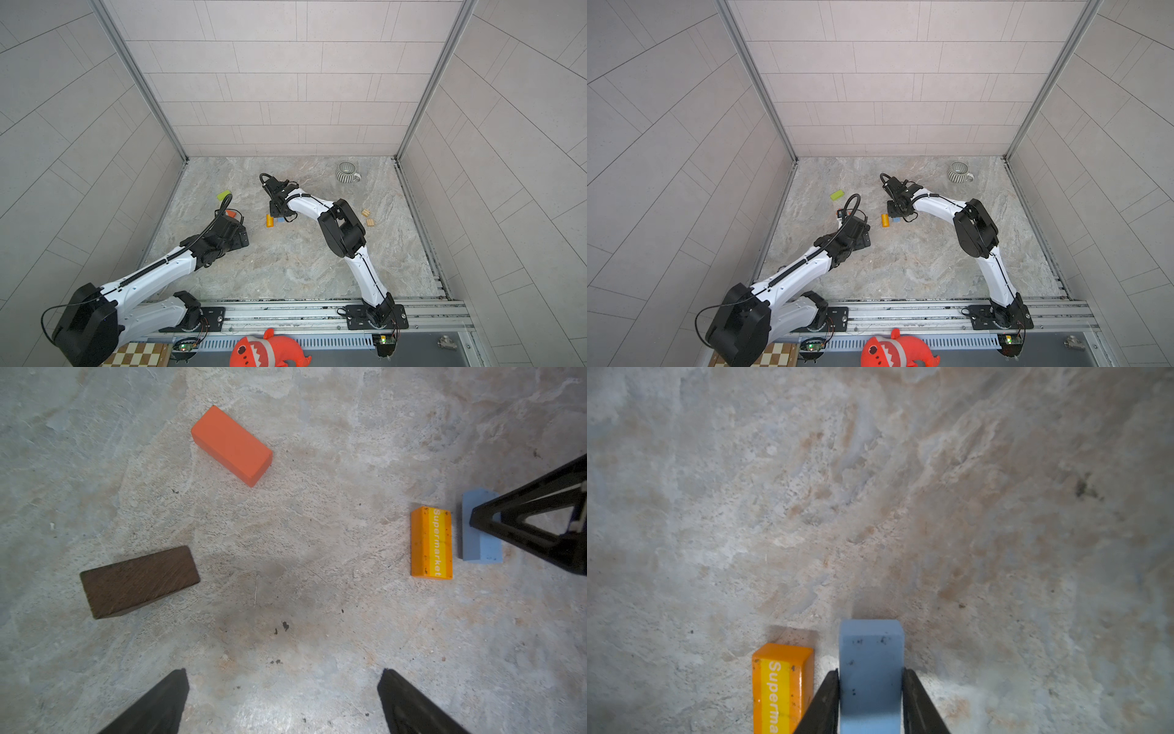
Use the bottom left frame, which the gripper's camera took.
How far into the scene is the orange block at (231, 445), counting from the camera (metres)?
0.164
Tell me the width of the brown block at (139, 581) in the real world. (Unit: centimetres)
3.1
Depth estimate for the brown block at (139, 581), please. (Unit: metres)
0.142
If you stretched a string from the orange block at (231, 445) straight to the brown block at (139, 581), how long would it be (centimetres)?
11.7
